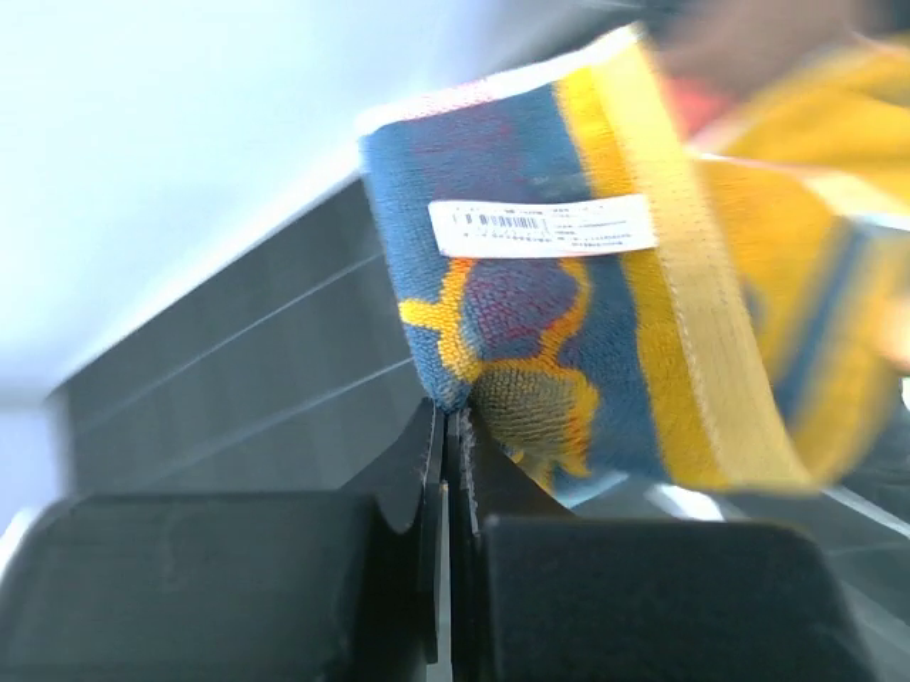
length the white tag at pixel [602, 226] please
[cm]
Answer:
Around 5.4 cm.
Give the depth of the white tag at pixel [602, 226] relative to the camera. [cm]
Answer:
Around 13.8 cm.
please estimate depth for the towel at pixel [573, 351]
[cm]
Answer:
Around 13.2 cm.
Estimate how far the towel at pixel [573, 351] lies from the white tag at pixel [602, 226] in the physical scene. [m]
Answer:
Around 0.032 m.
